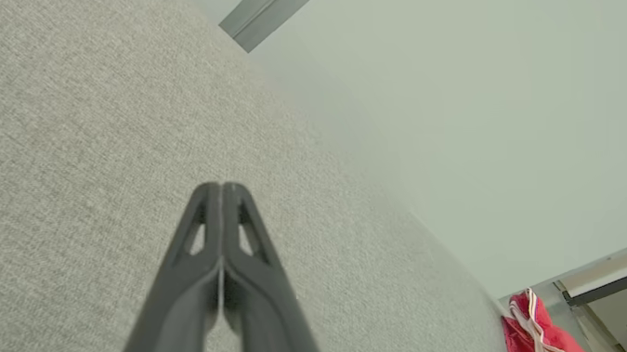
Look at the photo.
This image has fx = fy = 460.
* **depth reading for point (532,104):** 92.2 cm.
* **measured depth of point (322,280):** 29.9 cm.
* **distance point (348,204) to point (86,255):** 26.7 cm.
